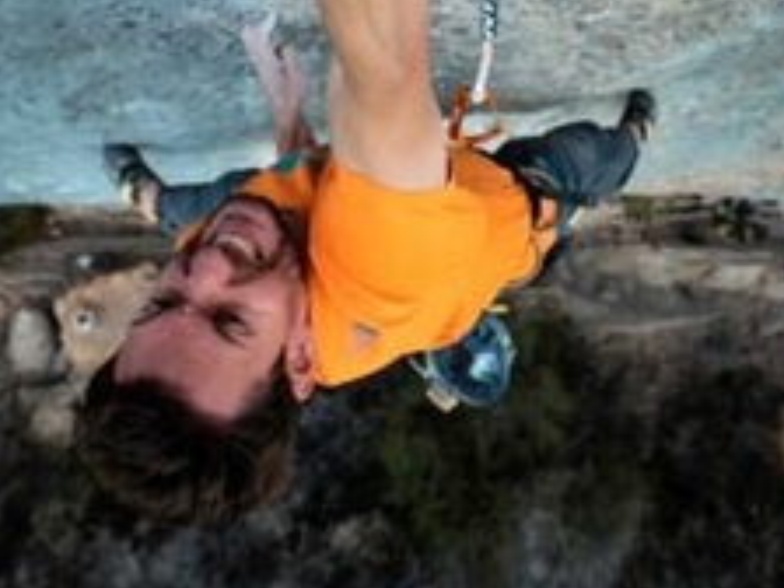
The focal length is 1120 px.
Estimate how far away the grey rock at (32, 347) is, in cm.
493.0
